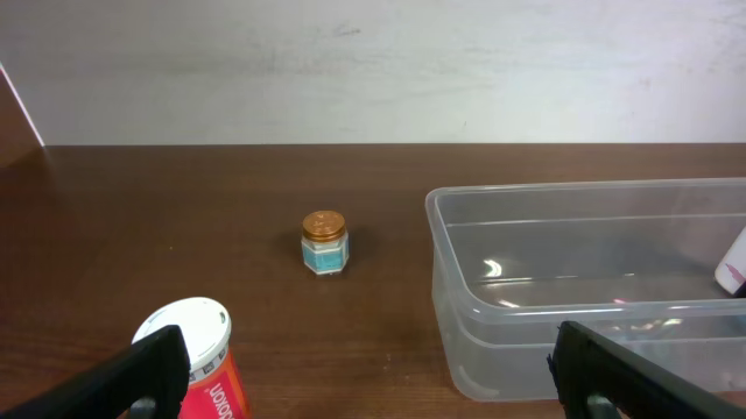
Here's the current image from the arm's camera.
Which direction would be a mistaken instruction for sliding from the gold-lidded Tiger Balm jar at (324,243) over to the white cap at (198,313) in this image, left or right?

right

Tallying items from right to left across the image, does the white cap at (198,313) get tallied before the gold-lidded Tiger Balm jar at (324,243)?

no

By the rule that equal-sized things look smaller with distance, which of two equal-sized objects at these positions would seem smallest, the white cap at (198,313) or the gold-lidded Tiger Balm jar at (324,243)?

the gold-lidded Tiger Balm jar

